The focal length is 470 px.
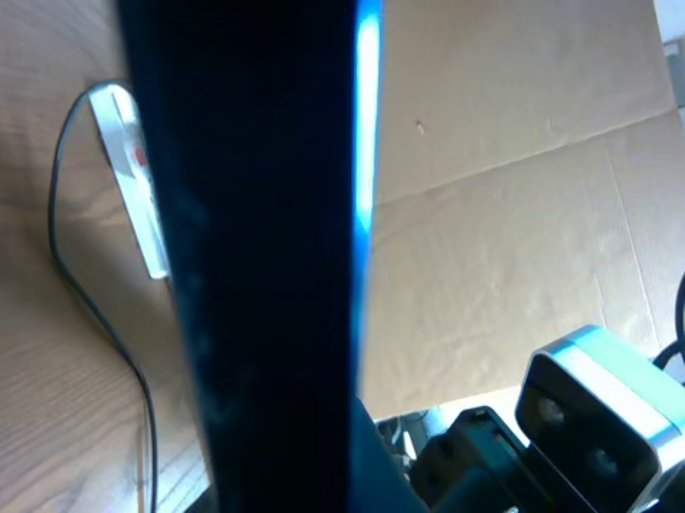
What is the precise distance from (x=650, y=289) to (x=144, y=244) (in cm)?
81.4

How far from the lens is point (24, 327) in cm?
30.3

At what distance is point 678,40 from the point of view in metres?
2.429

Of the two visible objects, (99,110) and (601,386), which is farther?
(99,110)

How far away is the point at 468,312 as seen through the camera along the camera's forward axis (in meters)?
0.876

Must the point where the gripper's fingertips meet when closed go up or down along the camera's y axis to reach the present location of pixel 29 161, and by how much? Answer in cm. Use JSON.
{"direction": "up", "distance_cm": 10.9}

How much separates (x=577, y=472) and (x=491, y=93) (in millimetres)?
763

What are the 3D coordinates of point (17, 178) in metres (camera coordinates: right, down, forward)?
(-0.245, -0.059, 0.335)

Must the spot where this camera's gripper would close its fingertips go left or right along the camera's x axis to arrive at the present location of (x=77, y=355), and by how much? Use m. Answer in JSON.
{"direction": "left", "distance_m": 0.198}

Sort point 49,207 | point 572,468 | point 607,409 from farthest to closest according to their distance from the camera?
point 49,207
point 572,468
point 607,409

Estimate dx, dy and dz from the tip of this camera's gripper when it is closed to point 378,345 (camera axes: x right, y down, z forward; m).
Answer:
(0.076, 0.142, 0.823)

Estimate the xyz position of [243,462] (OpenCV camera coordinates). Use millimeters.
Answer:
(-13, 27, 59)

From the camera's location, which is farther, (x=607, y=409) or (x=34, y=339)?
(x=34, y=339)

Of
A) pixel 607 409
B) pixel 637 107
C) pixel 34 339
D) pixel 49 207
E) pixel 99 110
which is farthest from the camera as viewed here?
pixel 637 107

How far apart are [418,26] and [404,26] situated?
24mm

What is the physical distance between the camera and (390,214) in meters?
0.864

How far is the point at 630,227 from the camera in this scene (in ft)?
2.648

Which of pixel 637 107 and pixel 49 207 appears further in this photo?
pixel 637 107

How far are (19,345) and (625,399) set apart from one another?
0.336 meters

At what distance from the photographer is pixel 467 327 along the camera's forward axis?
0.882 m

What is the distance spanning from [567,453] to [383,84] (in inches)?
30.19

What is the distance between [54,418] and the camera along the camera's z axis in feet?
1.001

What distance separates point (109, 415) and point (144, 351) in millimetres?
82

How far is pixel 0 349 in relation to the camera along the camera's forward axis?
27.9cm

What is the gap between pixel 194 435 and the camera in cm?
47.7

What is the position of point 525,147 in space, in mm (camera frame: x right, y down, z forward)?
(314, -188, 810)

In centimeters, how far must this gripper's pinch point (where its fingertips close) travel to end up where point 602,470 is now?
9.3
